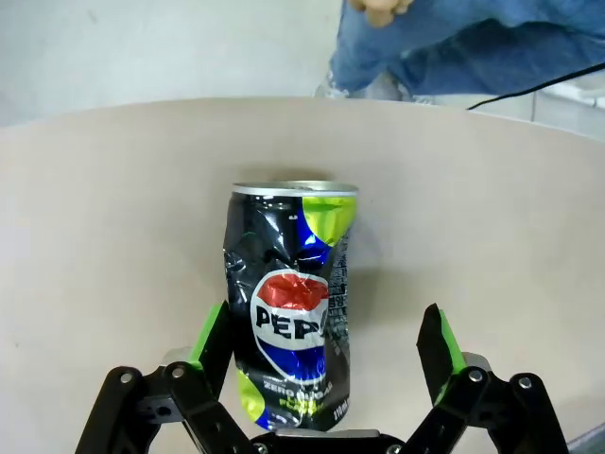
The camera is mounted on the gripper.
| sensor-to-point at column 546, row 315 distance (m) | 0.189 |
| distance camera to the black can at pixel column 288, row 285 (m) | 0.121 |
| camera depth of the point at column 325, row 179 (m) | 0.165 |
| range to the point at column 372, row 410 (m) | 0.194 |
